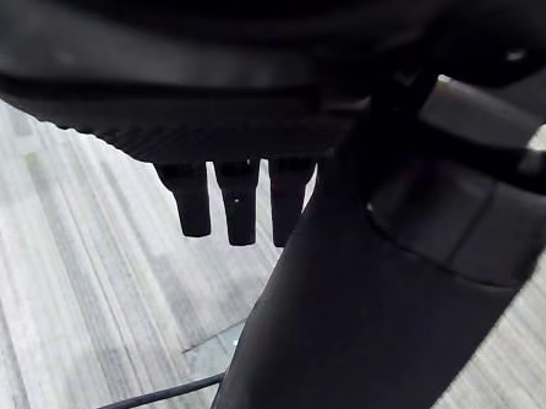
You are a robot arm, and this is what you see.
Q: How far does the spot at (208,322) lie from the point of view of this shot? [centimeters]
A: 61.2 centimetres.
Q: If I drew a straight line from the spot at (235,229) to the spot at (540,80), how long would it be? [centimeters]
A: 13.1 centimetres or so.
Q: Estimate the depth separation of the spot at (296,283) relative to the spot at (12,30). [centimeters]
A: 2.1 centimetres behind.
